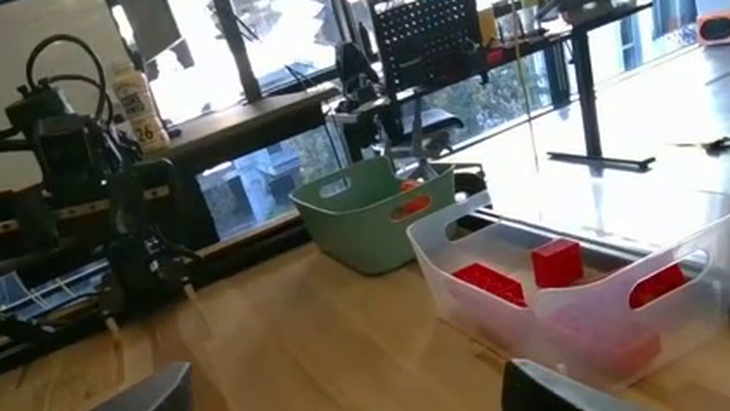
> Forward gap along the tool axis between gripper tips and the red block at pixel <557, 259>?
Ignoring sideways offset, the red block at pixel <557, 259> is ahead of the fingertips along the gripper's axis by 32.6 centimeters.
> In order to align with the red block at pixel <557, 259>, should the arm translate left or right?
Compared with the jaws, the red block at pixel <557, 259> is off to the right.
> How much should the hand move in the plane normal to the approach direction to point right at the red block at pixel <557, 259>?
To line the gripper up with the red block at pixel <557, 259> in its own frame, it should move 19.1 centimeters right and 7.7 centimeters down.
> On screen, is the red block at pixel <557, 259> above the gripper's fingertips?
Yes.
